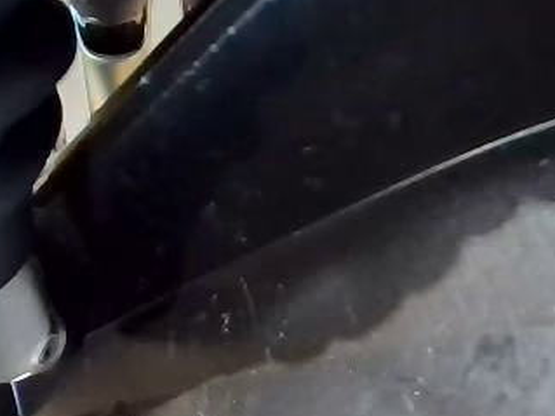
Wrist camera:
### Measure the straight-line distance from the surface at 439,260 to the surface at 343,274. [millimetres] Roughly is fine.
15

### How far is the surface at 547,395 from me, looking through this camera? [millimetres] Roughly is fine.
75

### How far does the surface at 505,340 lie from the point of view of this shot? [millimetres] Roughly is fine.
81

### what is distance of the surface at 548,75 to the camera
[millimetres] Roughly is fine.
91

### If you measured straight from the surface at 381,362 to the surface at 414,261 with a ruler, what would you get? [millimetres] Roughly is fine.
17

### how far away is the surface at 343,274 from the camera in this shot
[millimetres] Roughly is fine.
98

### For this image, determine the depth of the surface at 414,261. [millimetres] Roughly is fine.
93

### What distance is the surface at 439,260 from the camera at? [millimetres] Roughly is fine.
91

